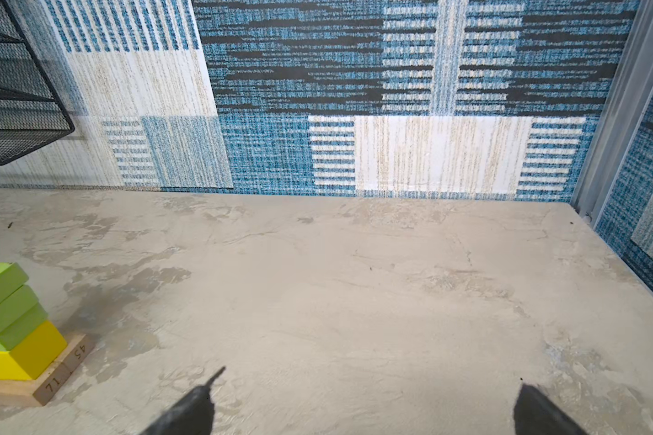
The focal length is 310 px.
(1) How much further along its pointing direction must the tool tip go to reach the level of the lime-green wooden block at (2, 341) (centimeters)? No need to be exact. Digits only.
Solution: 9
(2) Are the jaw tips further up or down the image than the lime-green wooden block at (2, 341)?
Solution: down
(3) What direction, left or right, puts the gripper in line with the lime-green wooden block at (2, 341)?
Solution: left
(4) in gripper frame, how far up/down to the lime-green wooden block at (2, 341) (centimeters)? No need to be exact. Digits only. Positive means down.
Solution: 6
